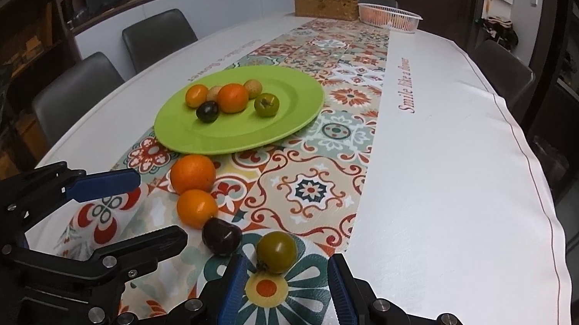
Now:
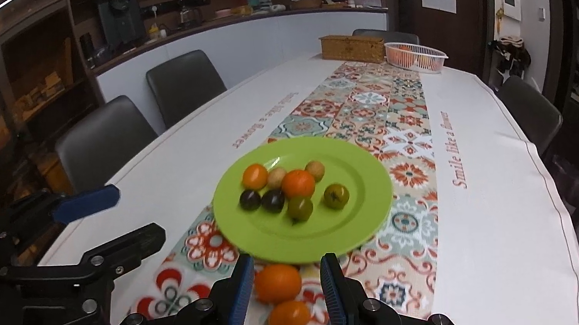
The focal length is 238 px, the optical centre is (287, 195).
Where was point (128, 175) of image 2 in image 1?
[93, 116]
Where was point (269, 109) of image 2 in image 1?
[229, 52]
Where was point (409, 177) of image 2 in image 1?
[349, 98]
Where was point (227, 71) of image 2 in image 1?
[202, 28]
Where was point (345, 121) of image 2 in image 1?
[297, 58]
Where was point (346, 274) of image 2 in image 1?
[264, 170]
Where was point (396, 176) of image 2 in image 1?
[336, 97]
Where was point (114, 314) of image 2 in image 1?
[60, 225]
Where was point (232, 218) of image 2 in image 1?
[167, 127]
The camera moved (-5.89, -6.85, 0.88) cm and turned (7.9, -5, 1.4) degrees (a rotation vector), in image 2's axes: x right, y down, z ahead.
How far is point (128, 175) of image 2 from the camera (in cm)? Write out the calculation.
In image 1: (93, 116)
Lens distortion: too large to triangulate
Depth by eye ≈ 41.4 cm
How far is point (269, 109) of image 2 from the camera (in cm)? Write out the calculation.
In image 1: (229, 52)
Lens distortion: too large to triangulate
Depth by eye ≈ 51.9 cm
